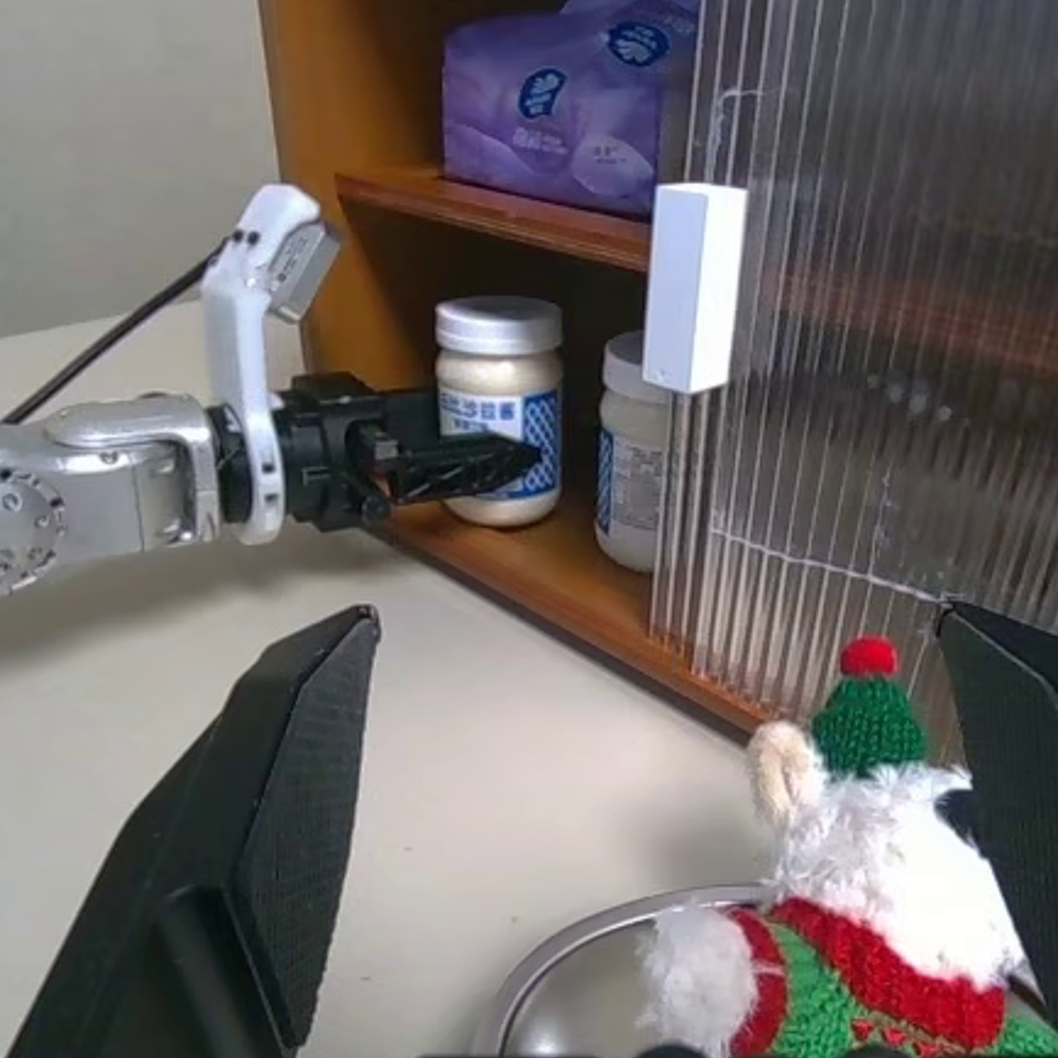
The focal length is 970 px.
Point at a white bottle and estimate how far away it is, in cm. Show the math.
Position in the image: (499, 362)
Edge pixels: (441, 411), (560, 411)
Size in the image = 560 − 441 = 119 px
Actual size ≈ 5.1 cm
Distance from the camera = focal length × actual size / size in the image = 970 × 5.1 / 119 = 41.6 cm
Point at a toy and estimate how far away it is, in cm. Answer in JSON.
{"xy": [883, 939], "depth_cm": 18.5}
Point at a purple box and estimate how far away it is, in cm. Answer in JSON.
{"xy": [563, 106], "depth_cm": 33.9}
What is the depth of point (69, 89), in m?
0.824
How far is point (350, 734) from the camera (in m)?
0.100
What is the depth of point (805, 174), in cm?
24.8
